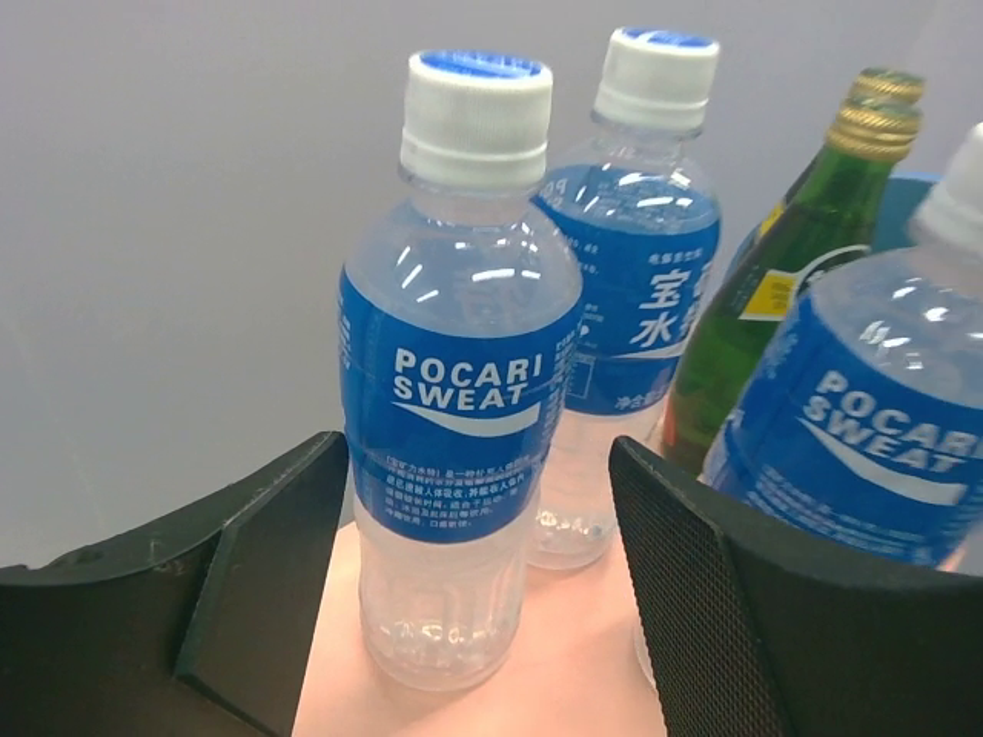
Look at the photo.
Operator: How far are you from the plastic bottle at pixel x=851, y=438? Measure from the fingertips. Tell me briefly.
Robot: 87 mm from the fingertips.
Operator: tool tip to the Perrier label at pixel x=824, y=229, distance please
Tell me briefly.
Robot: 176 mm in a straight line.
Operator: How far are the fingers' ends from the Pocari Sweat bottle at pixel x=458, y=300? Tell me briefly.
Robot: Distance is 40 mm.
